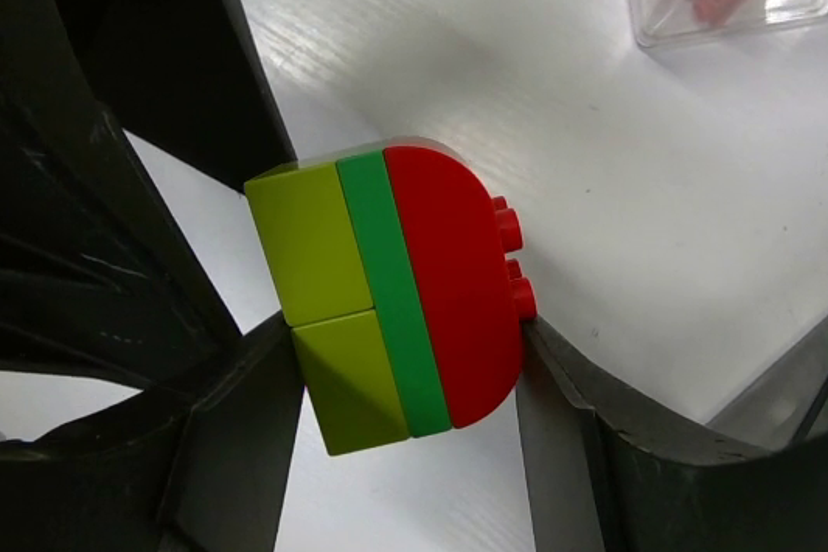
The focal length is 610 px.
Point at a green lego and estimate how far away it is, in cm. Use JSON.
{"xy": [365, 182], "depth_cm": 12.1}
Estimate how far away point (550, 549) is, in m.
0.099
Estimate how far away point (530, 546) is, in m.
0.240
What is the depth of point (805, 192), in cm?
22.5
